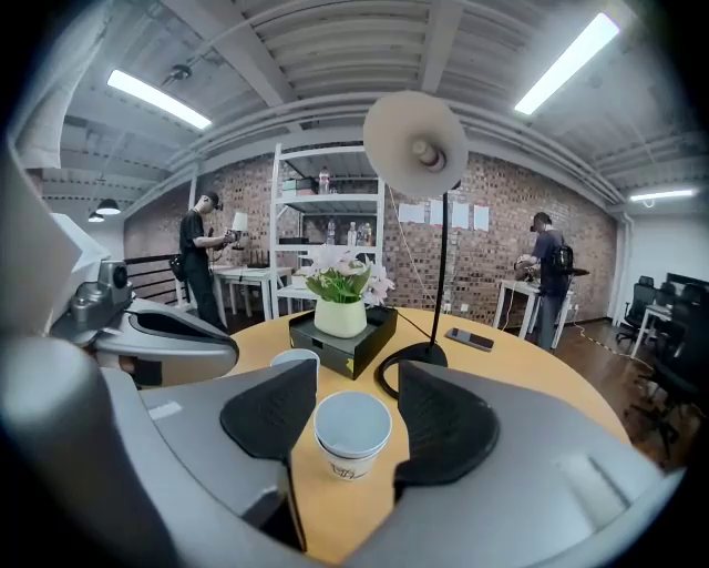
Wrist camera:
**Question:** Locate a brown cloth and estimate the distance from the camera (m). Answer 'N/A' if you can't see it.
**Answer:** N/A

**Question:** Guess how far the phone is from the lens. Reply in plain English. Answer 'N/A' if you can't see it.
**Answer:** Looking through the camera, the phone is about 0.44 meters away.

